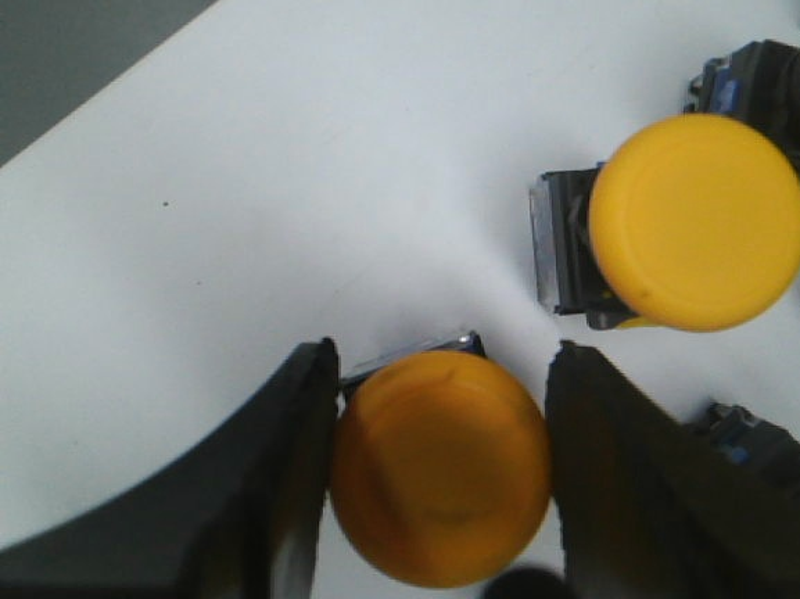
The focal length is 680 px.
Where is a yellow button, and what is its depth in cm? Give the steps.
Pixel: (698, 210)
Endpoints: (621, 146), (775, 300)
Apparent size = √((775 - 621)² + (300 - 146)²) = 218 px
Physical size ≈ 3.7 cm
Distance from the camera = focal length · physical size / apparent size = 680 · 3.7 / 218 = 11.5 cm
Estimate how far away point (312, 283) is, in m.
0.186
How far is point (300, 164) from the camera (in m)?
0.189
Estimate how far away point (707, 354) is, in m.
0.194
